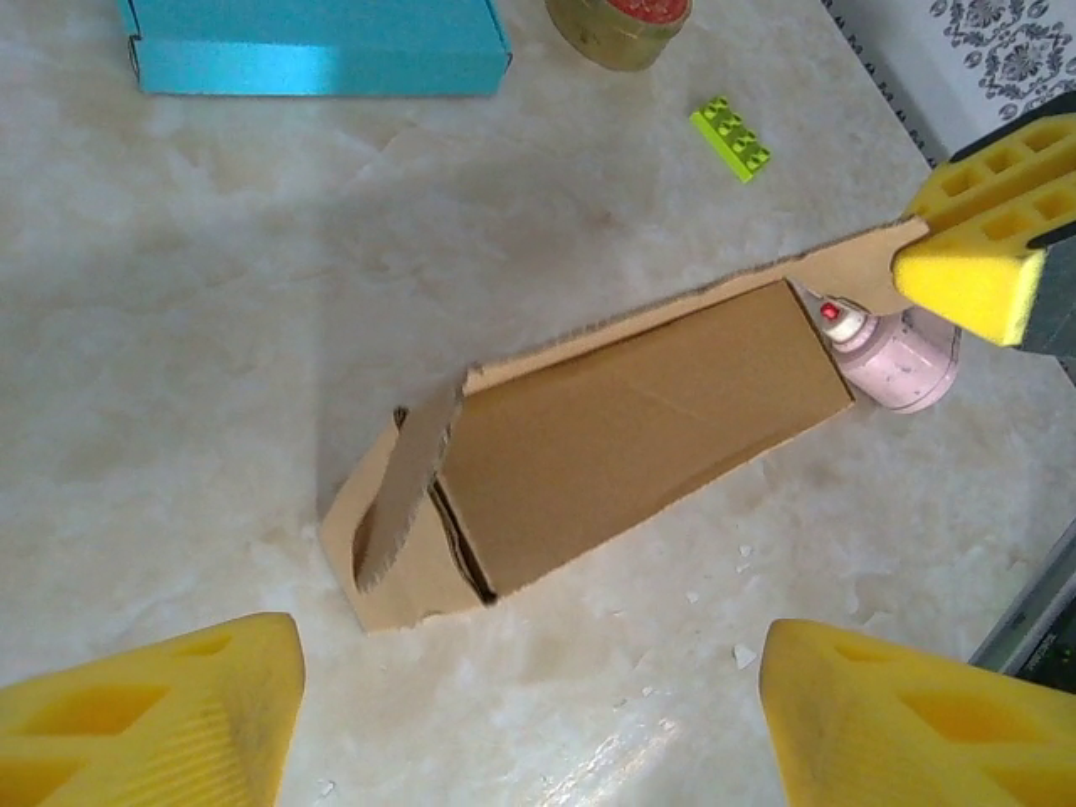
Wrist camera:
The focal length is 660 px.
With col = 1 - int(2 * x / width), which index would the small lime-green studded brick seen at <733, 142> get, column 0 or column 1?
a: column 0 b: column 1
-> a
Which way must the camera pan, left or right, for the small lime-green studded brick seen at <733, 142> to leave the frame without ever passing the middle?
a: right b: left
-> b
